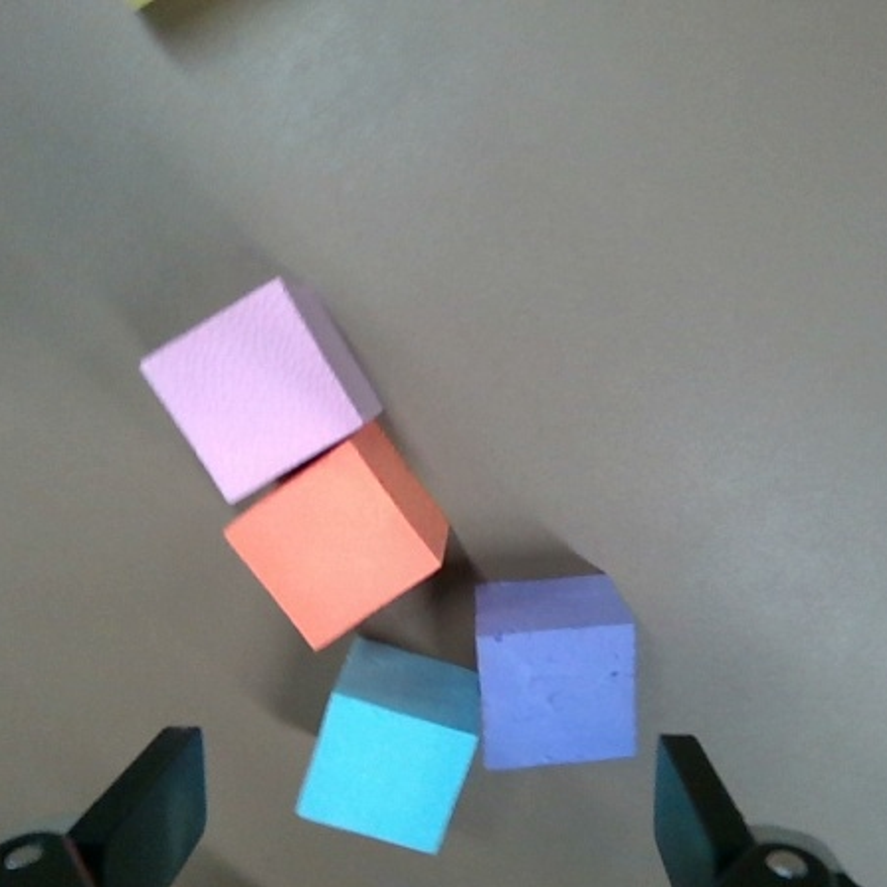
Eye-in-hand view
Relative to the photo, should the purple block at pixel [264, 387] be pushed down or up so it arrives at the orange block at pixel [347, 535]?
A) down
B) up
A

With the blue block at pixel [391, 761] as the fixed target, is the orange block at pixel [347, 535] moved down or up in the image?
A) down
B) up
A

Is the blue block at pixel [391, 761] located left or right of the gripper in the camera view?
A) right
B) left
B

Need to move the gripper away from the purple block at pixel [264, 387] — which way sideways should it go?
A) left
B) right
B

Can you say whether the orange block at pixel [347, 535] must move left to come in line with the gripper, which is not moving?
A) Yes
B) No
B

